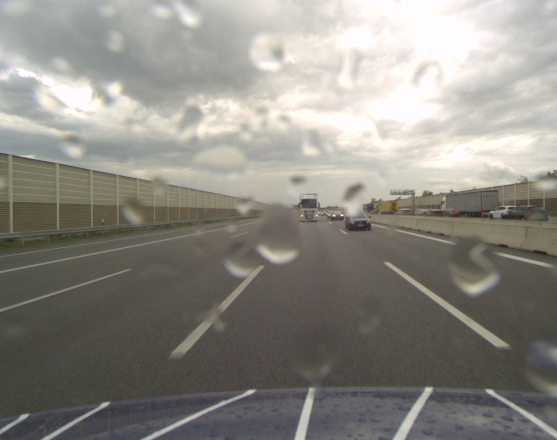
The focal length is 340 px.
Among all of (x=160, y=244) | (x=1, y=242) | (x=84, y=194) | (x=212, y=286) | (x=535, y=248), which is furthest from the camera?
(x=84, y=194)

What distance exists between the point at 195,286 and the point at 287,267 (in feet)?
9.39

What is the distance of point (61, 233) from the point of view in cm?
2553

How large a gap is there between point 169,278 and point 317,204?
4281cm

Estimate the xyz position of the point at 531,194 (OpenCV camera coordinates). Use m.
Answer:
(43.76, -4.32, 54.88)

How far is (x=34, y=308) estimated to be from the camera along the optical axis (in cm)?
696

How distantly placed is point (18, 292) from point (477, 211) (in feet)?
182

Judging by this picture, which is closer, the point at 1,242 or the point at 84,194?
the point at 1,242

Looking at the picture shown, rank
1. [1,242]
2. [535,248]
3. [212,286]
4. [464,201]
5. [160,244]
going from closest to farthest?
[212,286]
[535,248]
[160,244]
[1,242]
[464,201]

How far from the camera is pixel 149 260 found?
13033 mm

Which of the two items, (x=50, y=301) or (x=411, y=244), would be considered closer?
(x=50, y=301)

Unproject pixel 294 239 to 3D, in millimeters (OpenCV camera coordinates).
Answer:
(1090, 1087, 19931)

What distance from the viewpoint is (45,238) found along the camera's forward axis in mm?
26332

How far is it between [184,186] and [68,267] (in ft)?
137

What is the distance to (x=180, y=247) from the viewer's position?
17.3 meters

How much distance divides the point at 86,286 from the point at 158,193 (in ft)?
123

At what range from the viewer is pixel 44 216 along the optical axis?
26498 millimetres

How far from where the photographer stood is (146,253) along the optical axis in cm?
1553

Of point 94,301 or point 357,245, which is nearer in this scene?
point 94,301

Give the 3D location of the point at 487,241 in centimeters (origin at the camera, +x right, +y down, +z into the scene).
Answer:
(836, 85, 1287)

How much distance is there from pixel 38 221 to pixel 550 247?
2958 cm

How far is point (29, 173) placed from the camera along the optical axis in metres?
25.4

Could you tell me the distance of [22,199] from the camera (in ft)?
81.7
